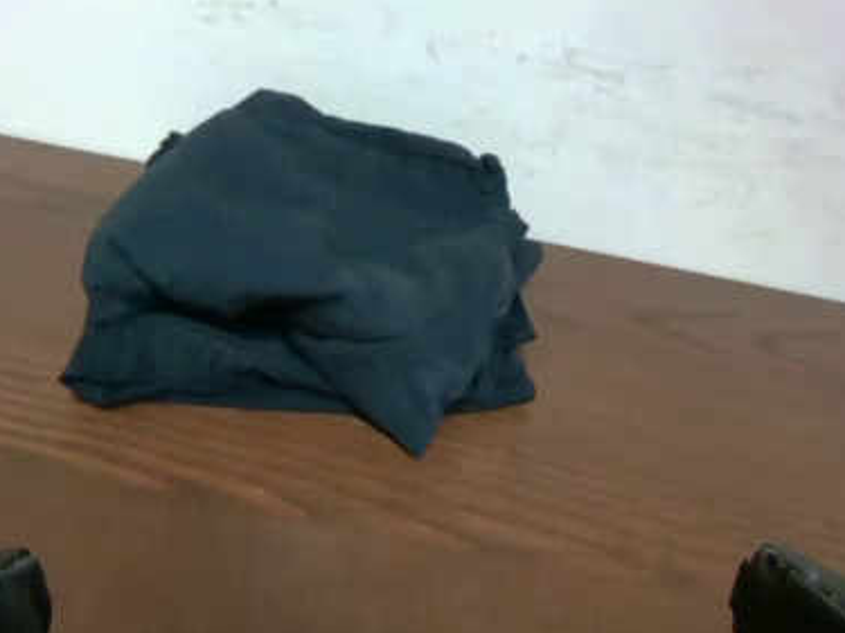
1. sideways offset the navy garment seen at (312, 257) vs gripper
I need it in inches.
1.6 in to the left
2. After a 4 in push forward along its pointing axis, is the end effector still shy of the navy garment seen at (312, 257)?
yes
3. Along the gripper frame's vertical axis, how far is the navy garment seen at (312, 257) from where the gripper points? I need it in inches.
2.2 in down
